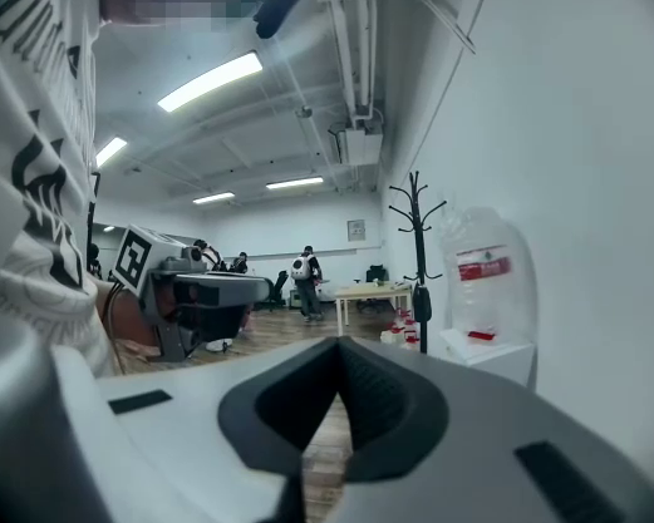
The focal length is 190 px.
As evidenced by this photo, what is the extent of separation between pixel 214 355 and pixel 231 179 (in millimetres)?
3865

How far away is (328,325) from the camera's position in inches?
143.11

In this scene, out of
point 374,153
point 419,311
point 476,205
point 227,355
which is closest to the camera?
point 476,205

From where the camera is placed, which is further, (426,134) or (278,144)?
(278,144)

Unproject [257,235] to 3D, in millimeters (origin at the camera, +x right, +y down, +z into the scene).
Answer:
(-2053, -760, 5440)

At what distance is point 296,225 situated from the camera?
528.3 centimetres

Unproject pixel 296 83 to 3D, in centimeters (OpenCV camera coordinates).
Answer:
(-35.3, -190.4, 153.9)

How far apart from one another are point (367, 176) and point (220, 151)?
3390 millimetres

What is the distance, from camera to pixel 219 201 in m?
5.221

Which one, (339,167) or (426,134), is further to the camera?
(339,167)

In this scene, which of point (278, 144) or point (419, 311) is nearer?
point (419, 311)

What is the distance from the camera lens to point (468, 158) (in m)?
0.771

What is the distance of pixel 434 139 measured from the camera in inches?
44.14

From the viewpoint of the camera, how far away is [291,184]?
384.1 centimetres

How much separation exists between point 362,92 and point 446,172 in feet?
4.040

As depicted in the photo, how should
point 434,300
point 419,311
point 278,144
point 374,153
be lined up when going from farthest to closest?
point 278,144, point 374,153, point 434,300, point 419,311

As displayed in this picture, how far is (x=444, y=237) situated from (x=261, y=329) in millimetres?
3663

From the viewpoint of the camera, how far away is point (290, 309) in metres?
5.016

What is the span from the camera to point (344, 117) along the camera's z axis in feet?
7.862

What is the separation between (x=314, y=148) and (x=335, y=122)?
99.8cm

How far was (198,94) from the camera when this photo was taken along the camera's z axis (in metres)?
1.308

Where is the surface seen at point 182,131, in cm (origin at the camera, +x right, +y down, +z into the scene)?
(-256.1, -219.8, 242.5)

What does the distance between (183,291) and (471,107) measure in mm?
1244
